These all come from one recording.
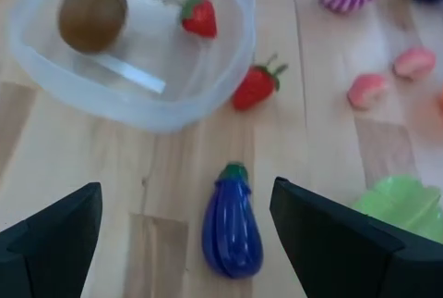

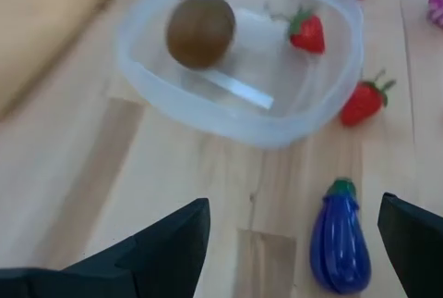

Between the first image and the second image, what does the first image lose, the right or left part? Left.
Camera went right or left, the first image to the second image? Left.
